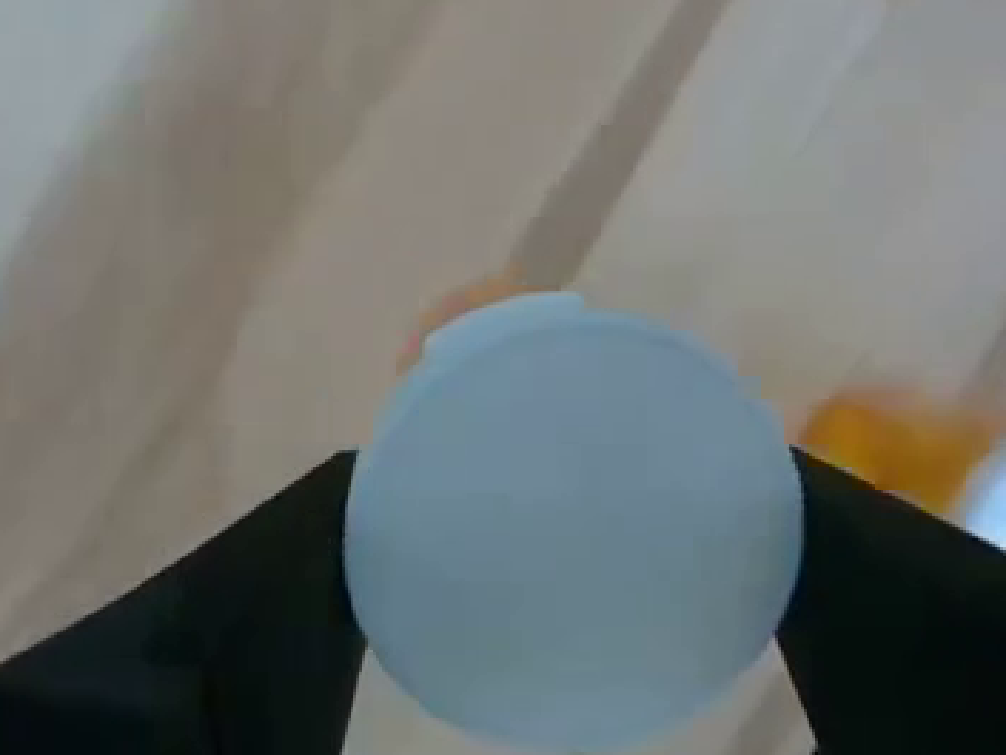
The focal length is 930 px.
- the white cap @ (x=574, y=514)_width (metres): 0.043
